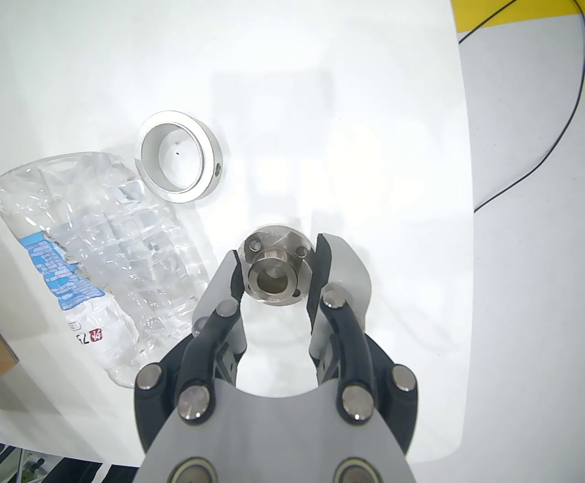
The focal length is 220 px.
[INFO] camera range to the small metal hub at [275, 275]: 4.7 in
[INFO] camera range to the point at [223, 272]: 4.2 in
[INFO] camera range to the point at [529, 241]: 25.3 in
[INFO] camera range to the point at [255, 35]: 4.4 in
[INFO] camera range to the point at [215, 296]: 3.8 in
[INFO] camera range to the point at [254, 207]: 5.6 in
